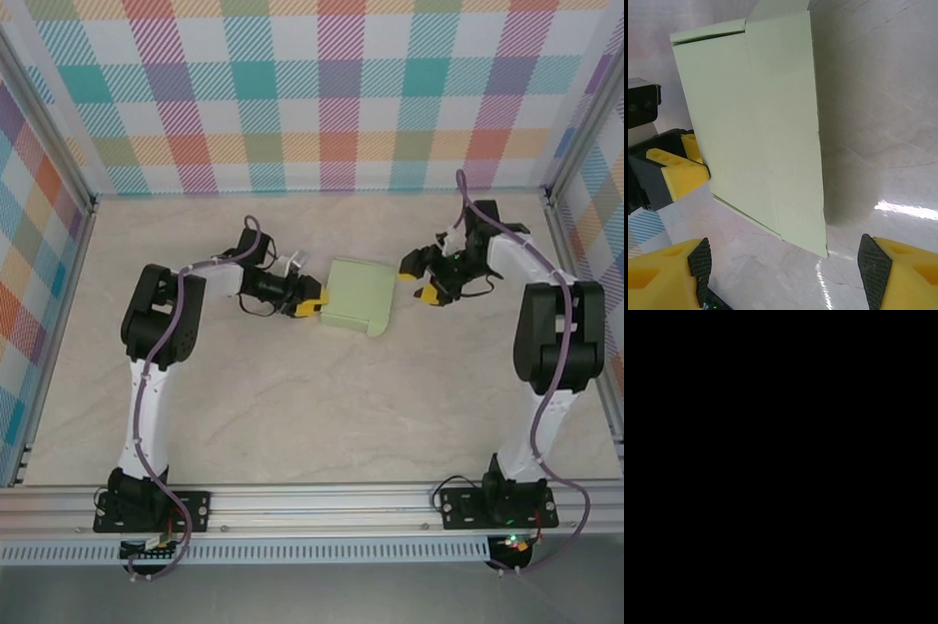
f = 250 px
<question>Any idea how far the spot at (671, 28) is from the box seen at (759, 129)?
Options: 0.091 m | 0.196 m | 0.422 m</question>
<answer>0.196 m</answer>
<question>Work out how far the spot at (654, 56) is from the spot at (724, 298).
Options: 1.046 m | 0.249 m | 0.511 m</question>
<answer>0.511 m</answer>
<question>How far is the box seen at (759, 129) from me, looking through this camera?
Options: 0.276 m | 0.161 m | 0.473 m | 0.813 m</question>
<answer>0.161 m</answer>
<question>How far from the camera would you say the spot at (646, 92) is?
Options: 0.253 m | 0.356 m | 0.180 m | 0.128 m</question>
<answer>0.253 m</answer>
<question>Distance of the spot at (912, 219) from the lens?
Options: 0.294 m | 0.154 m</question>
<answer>0.154 m</answer>
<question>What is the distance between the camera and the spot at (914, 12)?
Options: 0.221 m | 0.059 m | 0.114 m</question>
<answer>0.114 m</answer>
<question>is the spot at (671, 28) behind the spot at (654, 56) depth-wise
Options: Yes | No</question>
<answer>No</answer>
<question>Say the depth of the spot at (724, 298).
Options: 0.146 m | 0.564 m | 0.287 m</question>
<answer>0.564 m</answer>
